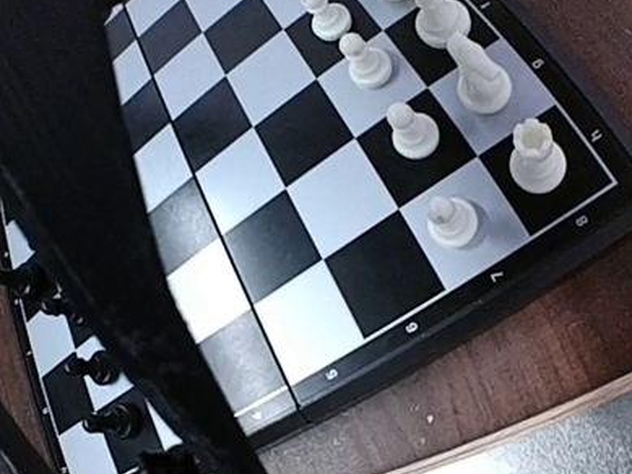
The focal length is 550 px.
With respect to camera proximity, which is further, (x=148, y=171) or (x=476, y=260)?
(x=148, y=171)

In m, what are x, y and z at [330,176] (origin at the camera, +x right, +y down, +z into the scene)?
(0.005, -0.022, 0.196)

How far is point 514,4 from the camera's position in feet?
0.585

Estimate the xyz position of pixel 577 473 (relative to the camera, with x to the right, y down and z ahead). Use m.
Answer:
(0.085, 0.074, 0.152)

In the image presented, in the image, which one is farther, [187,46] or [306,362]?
[187,46]

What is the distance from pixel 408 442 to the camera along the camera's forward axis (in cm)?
18.1

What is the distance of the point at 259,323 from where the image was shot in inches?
7.75

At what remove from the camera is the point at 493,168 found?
0.170 metres

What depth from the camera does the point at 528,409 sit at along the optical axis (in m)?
0.165

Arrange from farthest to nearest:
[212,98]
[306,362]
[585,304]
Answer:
[212,98] > [306,362] > [585,304]

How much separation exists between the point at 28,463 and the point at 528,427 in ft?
0.460

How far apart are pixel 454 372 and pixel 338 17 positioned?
0.136 meters

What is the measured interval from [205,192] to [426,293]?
0.325 feet

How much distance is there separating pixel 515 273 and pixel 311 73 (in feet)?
0.353

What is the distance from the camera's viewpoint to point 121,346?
0.193ft

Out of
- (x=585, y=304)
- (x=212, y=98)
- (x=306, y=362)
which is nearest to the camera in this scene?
(x=585, y=304)

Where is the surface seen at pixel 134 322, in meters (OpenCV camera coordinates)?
(-0.020, 0.009, 0.059)

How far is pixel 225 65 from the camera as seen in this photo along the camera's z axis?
0.229m

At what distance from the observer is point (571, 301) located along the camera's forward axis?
167 mm

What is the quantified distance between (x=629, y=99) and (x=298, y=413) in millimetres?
161

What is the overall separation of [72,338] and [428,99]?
0.618 ft

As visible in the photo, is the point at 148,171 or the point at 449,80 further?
the point at 148,171

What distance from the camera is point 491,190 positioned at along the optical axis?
0.555 feet
